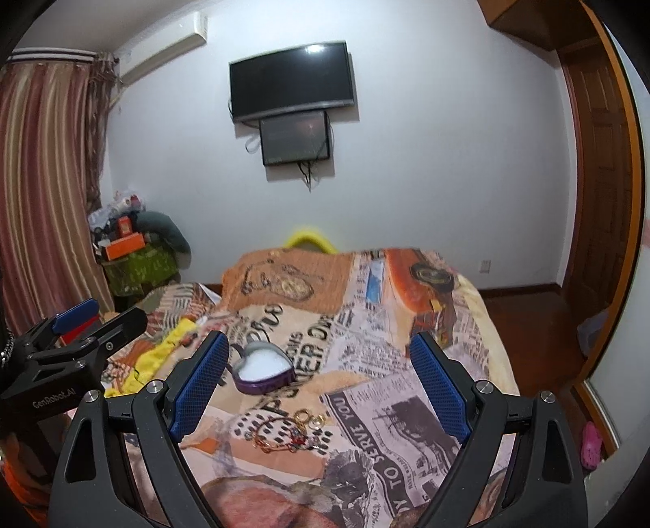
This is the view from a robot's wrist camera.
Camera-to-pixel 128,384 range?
Approximately 47.1 cm.
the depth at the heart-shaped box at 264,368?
I'd say 39.3 cm.
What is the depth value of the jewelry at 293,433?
It's about 25.8 cm away.
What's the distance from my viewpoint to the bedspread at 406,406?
Roughly 31.2 cm from the viewpoint.
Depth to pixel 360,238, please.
About 154.4 cm from the camera.
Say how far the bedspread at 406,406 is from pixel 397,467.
About 12.6 cm, straight-line.
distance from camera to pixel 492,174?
124.7 cm from the camera.
